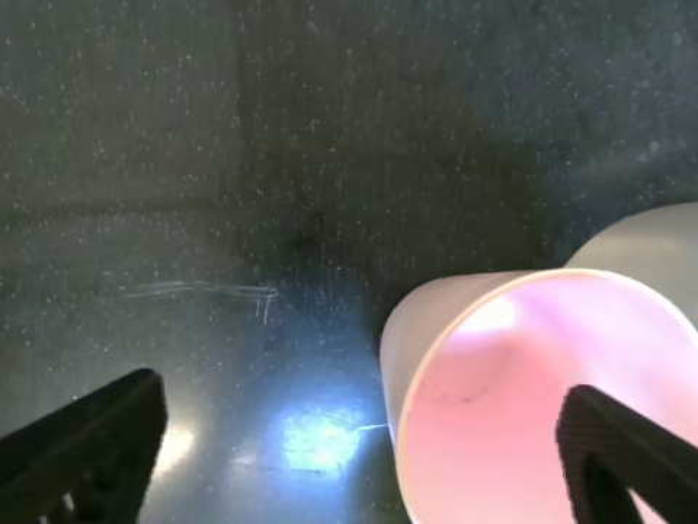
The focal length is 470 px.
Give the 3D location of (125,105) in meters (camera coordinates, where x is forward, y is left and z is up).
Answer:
(0.166, 0.080, 0.056)

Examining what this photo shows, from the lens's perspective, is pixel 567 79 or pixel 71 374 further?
pixel 567 79

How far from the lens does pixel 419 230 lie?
18.6 centimetres

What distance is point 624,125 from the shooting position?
19.9 centimetres

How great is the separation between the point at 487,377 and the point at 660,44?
0.158 metres

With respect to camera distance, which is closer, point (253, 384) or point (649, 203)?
point (253, 384)

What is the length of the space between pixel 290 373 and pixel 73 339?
80 millimetres

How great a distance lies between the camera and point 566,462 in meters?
0.087

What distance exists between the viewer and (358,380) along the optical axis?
0.185 m

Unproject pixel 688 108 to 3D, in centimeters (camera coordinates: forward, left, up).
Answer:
(20.3, -14.5, 6.6)

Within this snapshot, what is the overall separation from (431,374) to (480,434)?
0.110ft

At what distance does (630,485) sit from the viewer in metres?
0.068

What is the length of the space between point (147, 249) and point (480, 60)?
0.483ft

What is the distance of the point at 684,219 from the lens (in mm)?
204

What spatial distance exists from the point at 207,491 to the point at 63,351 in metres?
0.075

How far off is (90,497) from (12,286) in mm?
135

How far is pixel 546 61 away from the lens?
19.2cm

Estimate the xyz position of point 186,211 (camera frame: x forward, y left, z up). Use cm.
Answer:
(17.2, 6.0, 1.8)

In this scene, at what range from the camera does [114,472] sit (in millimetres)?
71

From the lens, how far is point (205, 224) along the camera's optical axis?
0.567 ft

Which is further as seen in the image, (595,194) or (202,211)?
(595,194)
